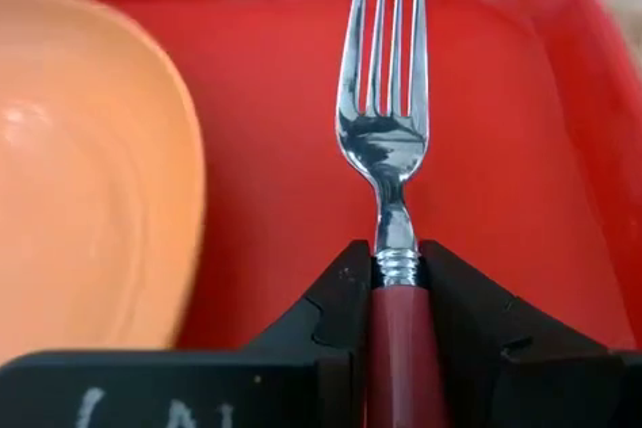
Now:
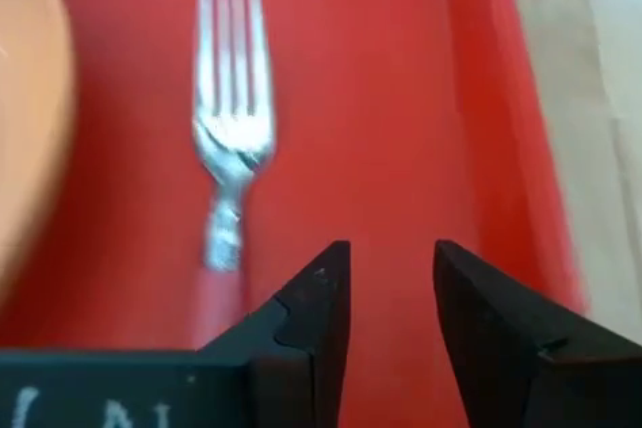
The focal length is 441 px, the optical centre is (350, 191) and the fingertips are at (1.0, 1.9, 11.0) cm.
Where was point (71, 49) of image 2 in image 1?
[200, 135]
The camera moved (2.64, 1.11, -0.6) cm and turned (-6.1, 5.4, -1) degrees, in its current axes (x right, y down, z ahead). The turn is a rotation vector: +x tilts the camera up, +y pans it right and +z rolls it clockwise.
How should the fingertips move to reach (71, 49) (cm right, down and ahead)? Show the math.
Match in image 1: (200, 135)
Lens distortion: small
With the camera's turn undone = (200, 135) rotated by (6.1, -5.4, 1) degrees = (150, 80)
Disparity in x = 150 - 71 = 79 px
Pixels from centre = 150 - 350 = -200 px
Depth = (focal length * move right - pixels from centre * move ahead) / disparity = (441 * 2.64 - (-200) * (-0.6)) / 79 = (1164.24 - 120) / 79 = 1044.24 / 79 = 13.2 cm
Right of the camera ~ -8.5 cm
Down from the camera ~ -4.3 cm
From the fingertips = (right, down, depth) - fingertips = (-8.5, -4.3, 13.2) - (1.0, 1.9, 11.0) = (-9.5, -6.2, 2.2) cm
If I closed now, would that point be between the fingertips? no
